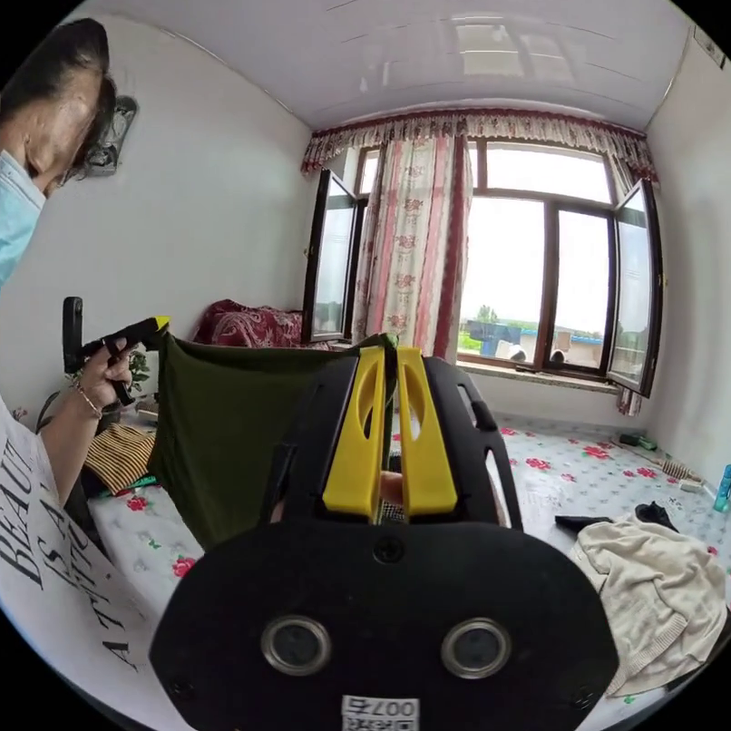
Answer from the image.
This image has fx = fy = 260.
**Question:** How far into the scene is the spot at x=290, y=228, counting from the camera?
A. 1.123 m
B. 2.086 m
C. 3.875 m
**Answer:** B.

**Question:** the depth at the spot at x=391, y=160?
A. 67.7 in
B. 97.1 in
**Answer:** A.

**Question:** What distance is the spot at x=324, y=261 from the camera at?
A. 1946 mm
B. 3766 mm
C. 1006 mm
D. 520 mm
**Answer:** A.

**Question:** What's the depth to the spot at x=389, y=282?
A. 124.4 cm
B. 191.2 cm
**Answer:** B.

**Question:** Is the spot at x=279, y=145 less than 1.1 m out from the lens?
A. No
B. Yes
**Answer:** A.

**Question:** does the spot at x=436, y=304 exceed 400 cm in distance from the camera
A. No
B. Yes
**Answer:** A.

